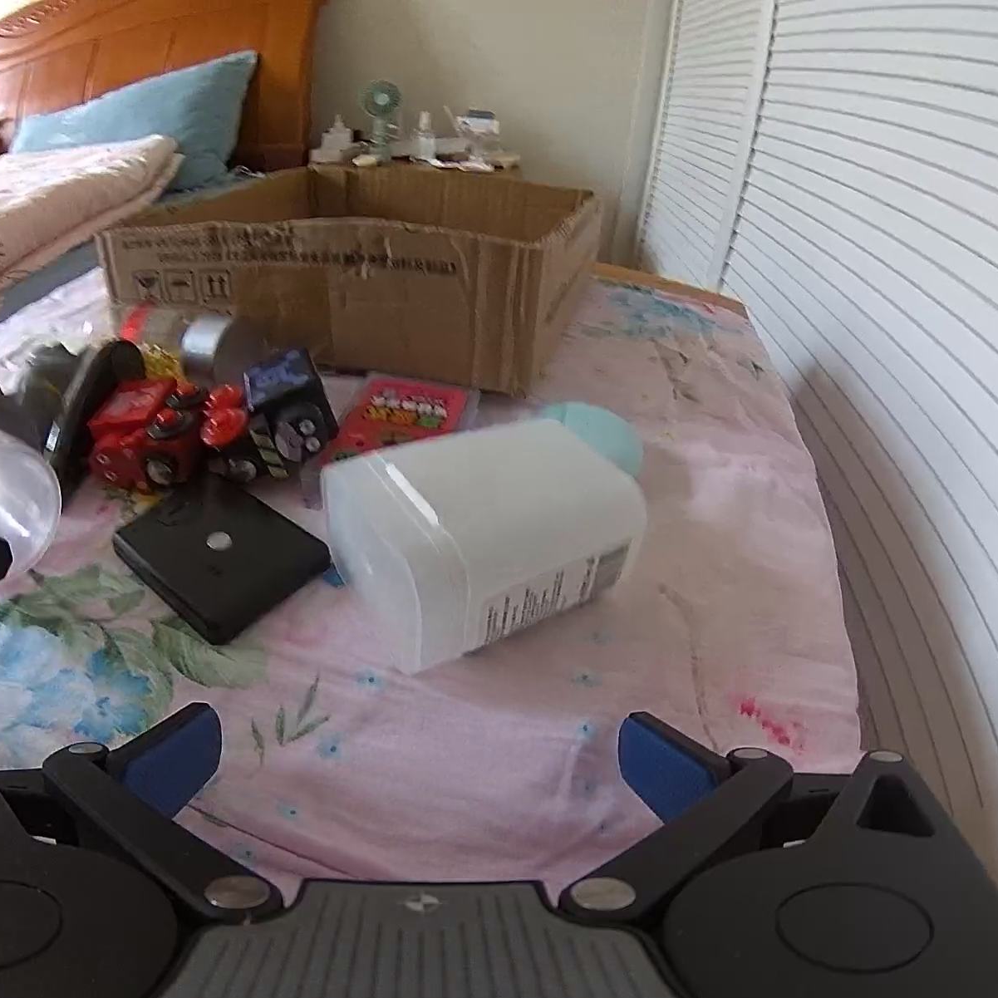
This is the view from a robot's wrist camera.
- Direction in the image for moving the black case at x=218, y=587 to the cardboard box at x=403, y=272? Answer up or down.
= up
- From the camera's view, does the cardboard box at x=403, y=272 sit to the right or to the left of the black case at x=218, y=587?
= right
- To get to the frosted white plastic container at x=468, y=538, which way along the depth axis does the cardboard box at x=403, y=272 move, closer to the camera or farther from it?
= closer
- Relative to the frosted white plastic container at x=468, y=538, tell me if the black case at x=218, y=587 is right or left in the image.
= left
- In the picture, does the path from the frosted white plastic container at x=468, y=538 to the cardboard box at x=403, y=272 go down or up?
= up
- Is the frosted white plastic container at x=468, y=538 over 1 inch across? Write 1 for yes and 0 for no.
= 1
